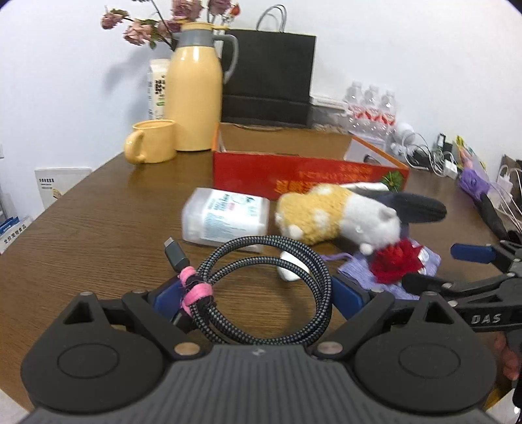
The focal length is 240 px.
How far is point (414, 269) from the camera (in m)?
0.19
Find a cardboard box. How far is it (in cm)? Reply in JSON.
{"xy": [269, 162], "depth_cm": 31.5}
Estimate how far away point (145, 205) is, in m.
0.31
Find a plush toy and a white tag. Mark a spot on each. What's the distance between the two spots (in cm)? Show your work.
Plush toy: at (330, 211), depth ≈ 24.1 cm
White tag: at (231, 215), depth ≈ 22.8 cm
Difference in the image plane ≈ 9.9 cm
Depth difference = 24.1 − 22.8 = 1.3 cm
Distance = √(difference in the image plane² + depth difference²) = √(9.9² + 1.3²) = 10.0 cm
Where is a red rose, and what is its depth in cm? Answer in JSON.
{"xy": [394, 261], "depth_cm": 20.1}
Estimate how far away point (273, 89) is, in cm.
58.6
